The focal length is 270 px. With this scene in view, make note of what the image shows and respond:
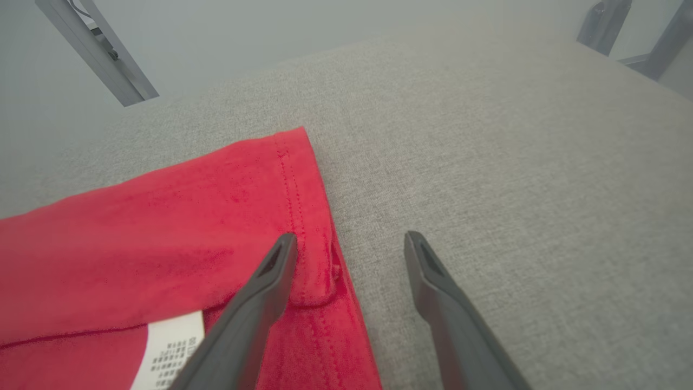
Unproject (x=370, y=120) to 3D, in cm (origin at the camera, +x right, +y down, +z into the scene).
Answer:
(1.6, -6.2, 17.1)

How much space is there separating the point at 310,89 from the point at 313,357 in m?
0.191

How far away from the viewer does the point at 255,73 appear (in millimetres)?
251

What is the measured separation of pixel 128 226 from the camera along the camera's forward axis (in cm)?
12.8

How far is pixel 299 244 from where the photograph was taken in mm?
112

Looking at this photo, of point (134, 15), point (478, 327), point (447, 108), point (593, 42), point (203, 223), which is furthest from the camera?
point (593, 42)

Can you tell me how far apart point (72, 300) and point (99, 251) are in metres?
0.022

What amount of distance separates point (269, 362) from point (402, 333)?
0.047 meters

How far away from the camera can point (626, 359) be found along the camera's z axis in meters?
0.079

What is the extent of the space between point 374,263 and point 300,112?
12.9cm

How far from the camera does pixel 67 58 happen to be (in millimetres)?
429

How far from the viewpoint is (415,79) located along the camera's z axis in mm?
195

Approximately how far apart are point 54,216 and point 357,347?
0.574 ft

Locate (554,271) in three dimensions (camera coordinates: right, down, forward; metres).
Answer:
(0.079, 0.021, 0.099)

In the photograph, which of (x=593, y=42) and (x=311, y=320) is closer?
(x=311, y=320)

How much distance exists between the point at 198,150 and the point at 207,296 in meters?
0.114

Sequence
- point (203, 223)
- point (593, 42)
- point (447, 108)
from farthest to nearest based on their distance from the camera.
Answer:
point (593, 42), point (447, 108), point (203, 223)

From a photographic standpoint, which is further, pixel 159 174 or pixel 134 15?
pixel 134 15

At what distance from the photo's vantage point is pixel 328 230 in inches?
4.49

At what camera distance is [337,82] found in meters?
0.211

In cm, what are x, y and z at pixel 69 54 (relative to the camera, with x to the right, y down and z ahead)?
(-47.4, -27.8, 42.6)

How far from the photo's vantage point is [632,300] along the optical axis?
0.089 m

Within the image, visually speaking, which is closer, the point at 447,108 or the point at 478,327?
the point at 478,327
